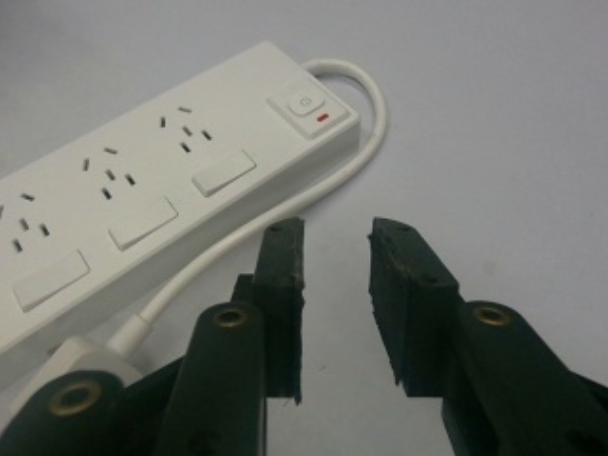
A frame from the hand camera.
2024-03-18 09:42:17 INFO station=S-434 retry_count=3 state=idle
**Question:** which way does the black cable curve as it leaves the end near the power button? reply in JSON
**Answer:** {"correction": "the cable is white, not black", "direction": "curves to the right, then back down toward the lower left"}

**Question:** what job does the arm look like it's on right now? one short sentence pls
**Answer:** The open gripper is near a power strip, perhaps to press a switch or grab the cord, but the exact task isn't clear.

**Question:** How far from the camera would you say the strip seen at column 116, row 189 is, in cm? Roughly is fine. Tell me briefly.
**Answer:** I'd estimate 20 cm.

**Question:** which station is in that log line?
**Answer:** The station is S-434.

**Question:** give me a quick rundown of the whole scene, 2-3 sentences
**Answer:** A white multi-socket extension board lies diagonally on a plain pale surface, with its cord looping around the right end and running along the near side. It has rocker switches beside the sockets and a button with a small red indicator at one end. Two dark gripper fingers are open in the foreground, with nothing between them.

